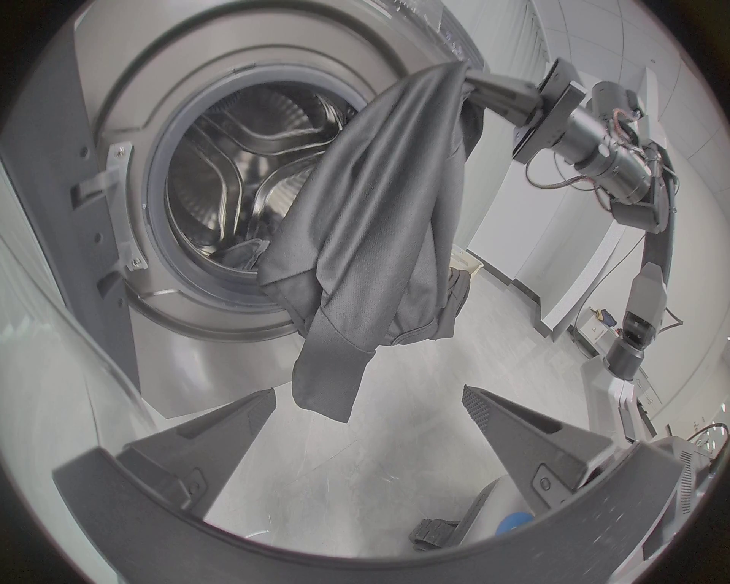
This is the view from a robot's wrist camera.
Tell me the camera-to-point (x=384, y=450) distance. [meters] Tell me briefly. The depth is 0.426 metres.
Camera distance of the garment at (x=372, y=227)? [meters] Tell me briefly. 0.147 metres from the camera.
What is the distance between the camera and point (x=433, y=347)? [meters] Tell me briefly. Its depth is about 0.813 metres.
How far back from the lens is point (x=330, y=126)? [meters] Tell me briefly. I'd say 0.419 metres.
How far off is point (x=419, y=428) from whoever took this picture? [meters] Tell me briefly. 0.503 metres from the camera.
